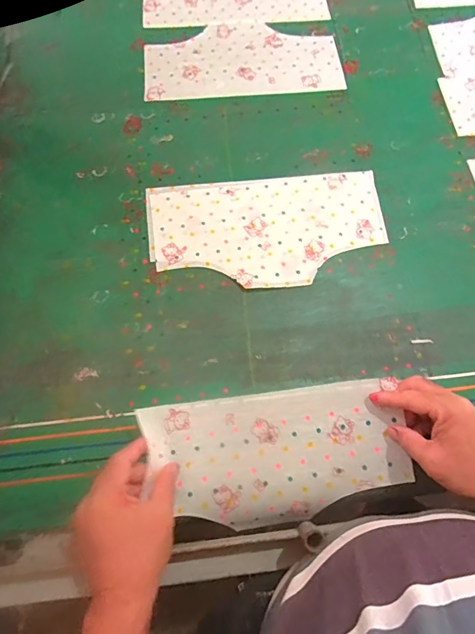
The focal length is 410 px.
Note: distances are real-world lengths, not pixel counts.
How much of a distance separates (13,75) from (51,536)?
27.75 inches

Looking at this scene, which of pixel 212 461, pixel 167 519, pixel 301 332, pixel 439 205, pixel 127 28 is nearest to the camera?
pixel 167 519

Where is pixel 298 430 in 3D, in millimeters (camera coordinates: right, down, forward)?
(73, 136, 494)

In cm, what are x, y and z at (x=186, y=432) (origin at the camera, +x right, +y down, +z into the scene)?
(-6.0, 13.8, 49.4)

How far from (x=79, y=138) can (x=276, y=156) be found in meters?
0.308

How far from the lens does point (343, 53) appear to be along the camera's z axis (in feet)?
2.334

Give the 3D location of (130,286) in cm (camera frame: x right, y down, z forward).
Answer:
(-14.3, -4.2, 55.4)

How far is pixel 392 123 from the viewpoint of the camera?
2.129ft

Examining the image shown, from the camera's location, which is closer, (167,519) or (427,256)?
(167,519)

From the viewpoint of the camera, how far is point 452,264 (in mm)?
572

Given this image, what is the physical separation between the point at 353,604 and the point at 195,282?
0.390 metres

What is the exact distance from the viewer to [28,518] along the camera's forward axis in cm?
46.8

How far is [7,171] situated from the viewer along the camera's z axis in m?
0.613

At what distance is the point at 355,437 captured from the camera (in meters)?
0.487

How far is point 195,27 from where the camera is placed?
0.730m

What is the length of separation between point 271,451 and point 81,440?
227mm

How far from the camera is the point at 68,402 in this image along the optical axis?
1.660ft

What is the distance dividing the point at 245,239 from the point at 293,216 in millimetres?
79

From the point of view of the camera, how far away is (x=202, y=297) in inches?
21.64

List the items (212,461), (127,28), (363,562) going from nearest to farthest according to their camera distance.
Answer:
1. (363,562)
2. (212,461)
3. (127,28)

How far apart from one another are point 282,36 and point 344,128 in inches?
8.90

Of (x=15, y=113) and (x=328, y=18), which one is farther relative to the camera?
(x=328, y=18)

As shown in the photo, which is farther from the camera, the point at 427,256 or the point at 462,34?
the point at 462,34
